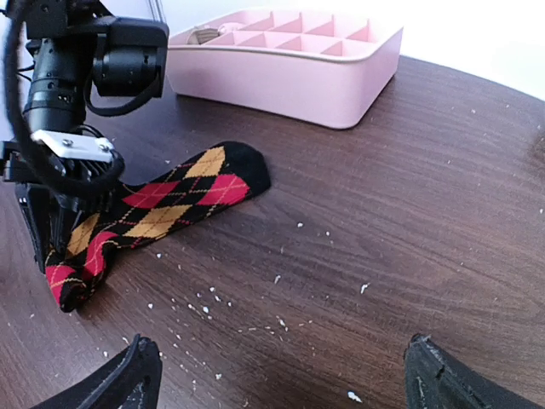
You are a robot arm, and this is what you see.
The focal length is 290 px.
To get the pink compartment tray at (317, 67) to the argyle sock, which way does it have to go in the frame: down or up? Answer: Down.
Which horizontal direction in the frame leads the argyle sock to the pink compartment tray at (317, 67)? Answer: Right.
